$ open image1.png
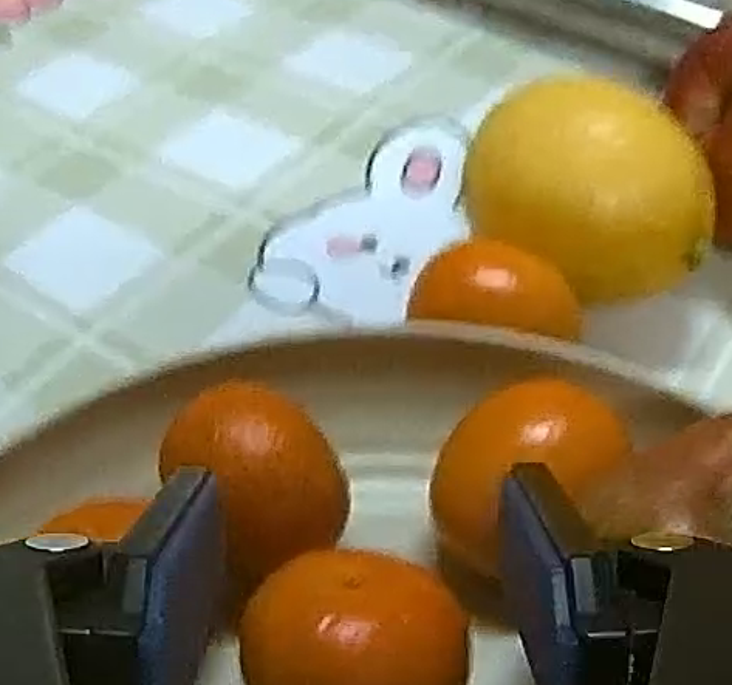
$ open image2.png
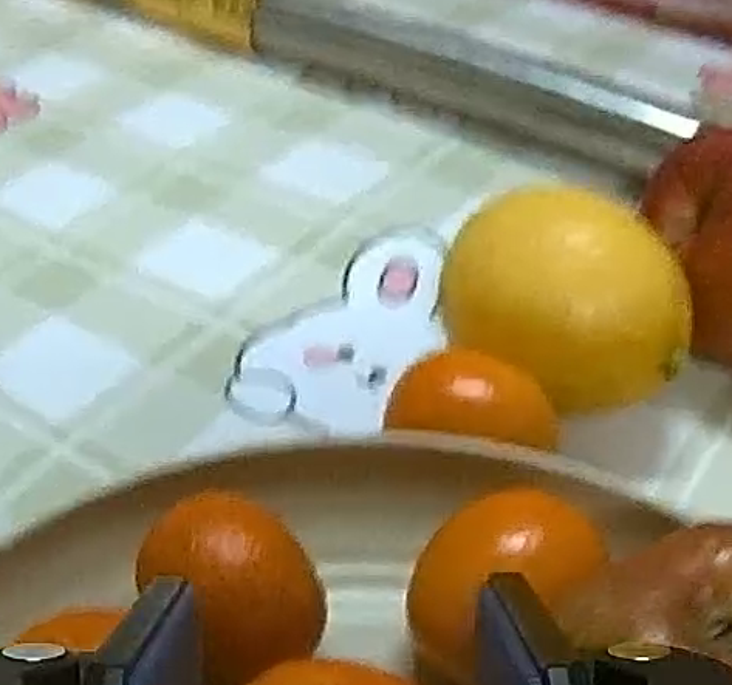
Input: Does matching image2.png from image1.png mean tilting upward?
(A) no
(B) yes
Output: B
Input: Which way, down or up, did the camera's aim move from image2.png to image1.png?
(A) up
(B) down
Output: B
